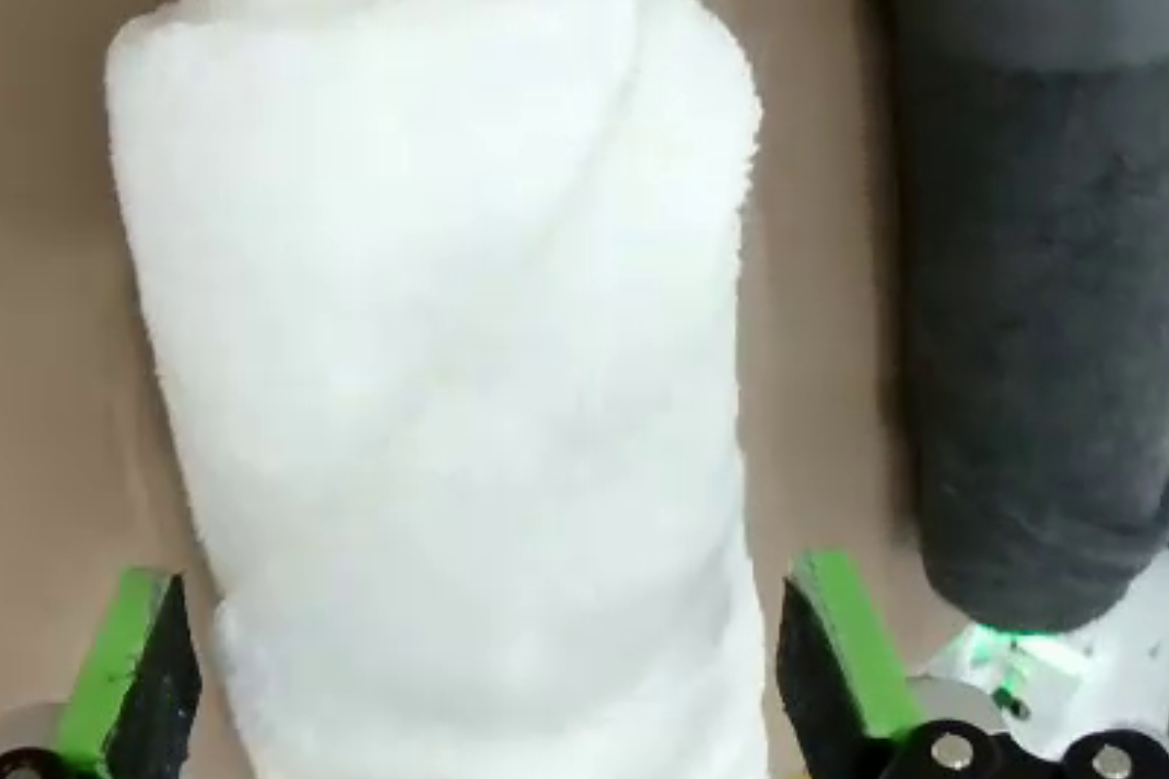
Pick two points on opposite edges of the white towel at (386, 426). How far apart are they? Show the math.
True size ≈ 7.2 cm
Endpoints: (170, 430), (736, 420)
Size in the image = sqrt((736 - 170)^2 + (430 - 420)^2) = 566 px
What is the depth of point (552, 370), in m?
0.117
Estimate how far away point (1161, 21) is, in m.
0.195
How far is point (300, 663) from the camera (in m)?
0.130
